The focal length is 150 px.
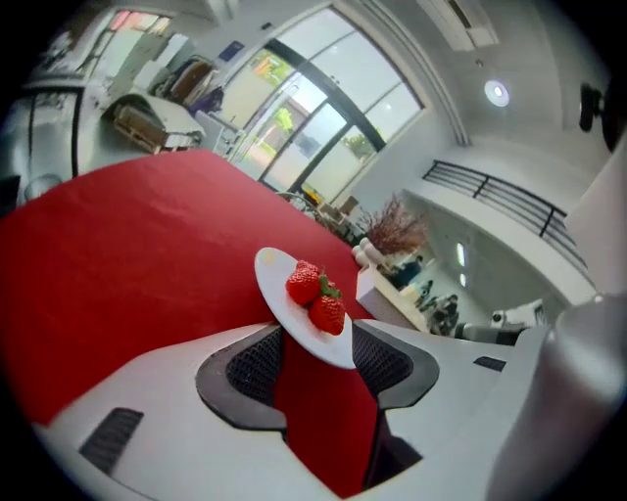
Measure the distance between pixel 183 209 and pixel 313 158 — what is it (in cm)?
342.3

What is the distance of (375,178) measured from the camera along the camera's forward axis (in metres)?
3.157

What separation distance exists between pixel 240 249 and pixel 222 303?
7.6 centimetres

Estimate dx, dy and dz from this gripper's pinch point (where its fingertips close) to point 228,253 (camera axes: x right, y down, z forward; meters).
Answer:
(-0.102, -0.048, 0.035)

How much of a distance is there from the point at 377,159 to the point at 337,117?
1273 millimetres

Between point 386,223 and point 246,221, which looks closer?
point 246,221

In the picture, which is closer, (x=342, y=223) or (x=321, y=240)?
(x=321, y=240)

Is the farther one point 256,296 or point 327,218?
point 327,218

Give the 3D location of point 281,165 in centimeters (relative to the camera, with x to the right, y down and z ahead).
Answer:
(-75.9, -179.6, 289.9)

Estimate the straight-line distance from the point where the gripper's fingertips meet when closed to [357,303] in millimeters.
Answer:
179

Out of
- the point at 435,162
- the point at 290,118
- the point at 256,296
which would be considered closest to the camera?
the point at 256,296

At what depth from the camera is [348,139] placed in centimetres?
284.3

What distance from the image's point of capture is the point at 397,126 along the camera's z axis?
9.060ft

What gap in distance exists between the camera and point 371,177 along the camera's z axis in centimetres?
313.2

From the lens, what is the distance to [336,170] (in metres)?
3.219

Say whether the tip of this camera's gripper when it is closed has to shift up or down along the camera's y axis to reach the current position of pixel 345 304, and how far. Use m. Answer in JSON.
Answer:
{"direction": "down", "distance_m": 0.039}

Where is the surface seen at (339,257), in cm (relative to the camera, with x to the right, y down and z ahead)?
(6.1, 2.3, 39.9)

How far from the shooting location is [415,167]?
3.122 meters

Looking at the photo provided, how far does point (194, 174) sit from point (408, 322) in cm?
48.6

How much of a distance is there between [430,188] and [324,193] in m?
2.478

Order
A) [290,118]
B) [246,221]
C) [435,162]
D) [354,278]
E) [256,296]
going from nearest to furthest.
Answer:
1. [256,296]
2. [246,221]
3. [354,278]
4. [290,118]
5. [435,162]

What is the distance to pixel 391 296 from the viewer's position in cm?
28.4

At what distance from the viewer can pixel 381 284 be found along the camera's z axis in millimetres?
308

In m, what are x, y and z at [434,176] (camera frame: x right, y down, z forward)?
(3.024, -1.880, 3.014)

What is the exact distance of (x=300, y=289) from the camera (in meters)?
0.147

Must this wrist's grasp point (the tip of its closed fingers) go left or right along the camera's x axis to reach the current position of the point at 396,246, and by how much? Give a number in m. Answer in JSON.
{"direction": "right", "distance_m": 0.241}

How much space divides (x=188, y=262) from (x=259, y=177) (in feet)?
11.313
